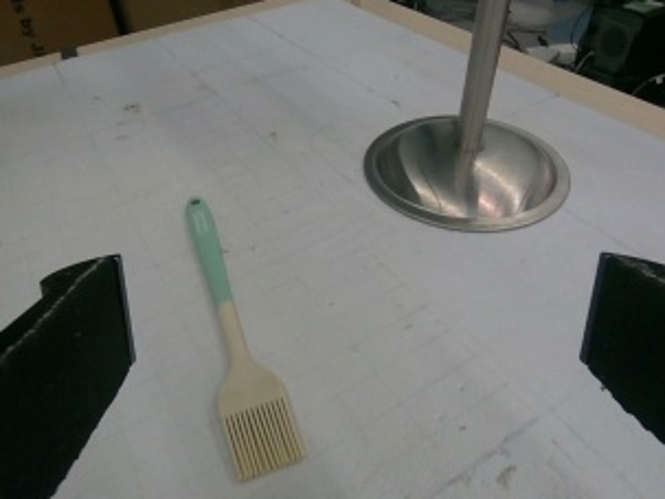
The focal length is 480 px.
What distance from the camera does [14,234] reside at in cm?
32.3

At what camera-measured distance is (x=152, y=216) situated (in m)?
0.33

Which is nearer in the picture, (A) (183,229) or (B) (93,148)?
(A) (183,229)

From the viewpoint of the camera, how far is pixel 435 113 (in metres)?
0.42

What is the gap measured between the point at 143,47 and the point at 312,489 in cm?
55.0

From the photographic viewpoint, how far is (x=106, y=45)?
619mm

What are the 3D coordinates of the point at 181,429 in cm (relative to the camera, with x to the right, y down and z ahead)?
(-7.1, 8.4, 21.8)

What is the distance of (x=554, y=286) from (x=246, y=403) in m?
0.18

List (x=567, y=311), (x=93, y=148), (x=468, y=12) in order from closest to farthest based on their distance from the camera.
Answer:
1. (x=567, y=311)
2. (x=93, y=148)
3. (x=468, y=12)

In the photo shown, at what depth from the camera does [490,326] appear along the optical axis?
25.8 cm

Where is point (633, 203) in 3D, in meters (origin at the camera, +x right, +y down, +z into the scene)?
(0.200, -0.031, 0.329)

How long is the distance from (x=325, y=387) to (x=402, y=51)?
1.358ft

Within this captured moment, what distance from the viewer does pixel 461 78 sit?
0.48 m

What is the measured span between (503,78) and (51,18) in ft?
5.78

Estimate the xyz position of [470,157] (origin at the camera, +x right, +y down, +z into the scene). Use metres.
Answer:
(0.101, -0.068, 0.356)

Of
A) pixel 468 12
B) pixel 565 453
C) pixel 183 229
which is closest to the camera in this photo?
pixel 565 453

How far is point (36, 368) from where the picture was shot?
59 millimetres

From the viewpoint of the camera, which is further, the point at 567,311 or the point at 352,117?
the point at 352,117

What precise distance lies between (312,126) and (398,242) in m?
0.16

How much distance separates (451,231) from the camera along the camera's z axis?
312 millimetres

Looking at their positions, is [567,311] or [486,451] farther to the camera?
[567,311]

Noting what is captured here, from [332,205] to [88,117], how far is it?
274 millimetres

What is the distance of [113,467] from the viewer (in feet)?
0.68
